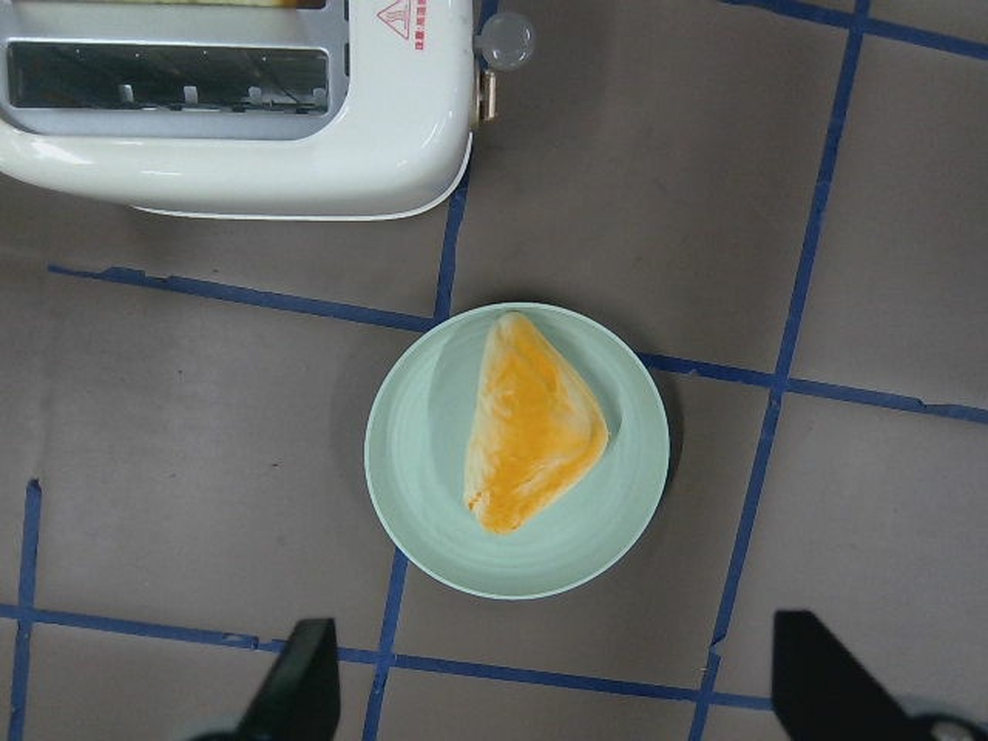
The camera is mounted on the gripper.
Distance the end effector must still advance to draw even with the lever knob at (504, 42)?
about 16.4 cm
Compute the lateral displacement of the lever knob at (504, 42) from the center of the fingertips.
left: 1.0 cm
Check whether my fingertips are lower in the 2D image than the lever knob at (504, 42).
yes
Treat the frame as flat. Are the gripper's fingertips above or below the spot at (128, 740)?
above
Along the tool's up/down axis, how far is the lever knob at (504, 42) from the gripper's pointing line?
up: 18.5 cm
